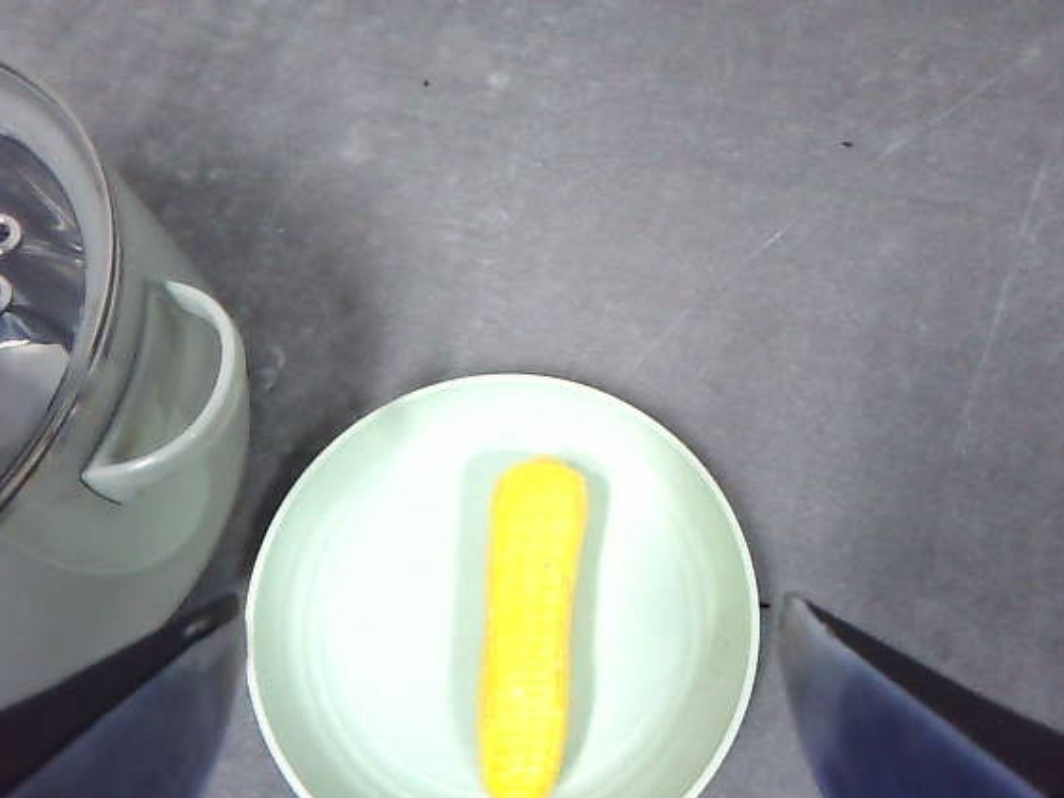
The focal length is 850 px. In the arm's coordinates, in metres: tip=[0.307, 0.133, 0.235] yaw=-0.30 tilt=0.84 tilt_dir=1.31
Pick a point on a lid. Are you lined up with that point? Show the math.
Lid: at (4, 256)
Spot straight below the gripper: (530, 764)
Error right in the image: about -0.218 m
Error up in the image: about 0.192 m
Image right, in the arm's axes = (cos(yaw), sin(yaw)) = (cos(-0.30), sin(-0.30)) = (0.955, -0.296)
Image up, in the arm's axes = (-sin(yaw), cos(yaw)) = (0.296, 0.955)
Move = error right * image right + error up * image up = -0.218 * (0.955, -0.296) + 0.192 * (0.296, 0.955) = (-0.151, 0.248) m
New position = tip + move = (0.307, 0.133) + (-0.151, 0.248) = (0.156, 0.381) m
Distance to move = sqrt((-0.151)^2 + 0.248^2) = 0.290 m
Lined up (within 0.02 m)? 0.290 >= 0.02, so no
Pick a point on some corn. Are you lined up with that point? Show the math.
Corn: at (539, 505)
Spot straight below the gripper: (530, 764)
Error right in the image: about 0.004 m
Error up in the image: about 0.094 m
Image right, in the arm's axes = (cos(yaw), sin(yaw)) = (cos(-0.30), sin(-0.30)) = (0.955, -0.296)
Image up, in the arm's axes = (-sin(yaw), cos(yaw)) = (0.296, 0.955)
Move = error right * image right + error up * image up = 0.004 * (0.955, -0.296) + 0.094 * (0.296, 0.955) = (0.032, 0.089) m
New position = tip + move = (0.307, 0.133) + (0.032, 0.089) = (0.339, 0.222) m
Distance to move = sqrt(0.032^2 + 0.089^2) = 0.095 m
Lined up (within 0.02 m)? 0.095 >= 0.02, so no
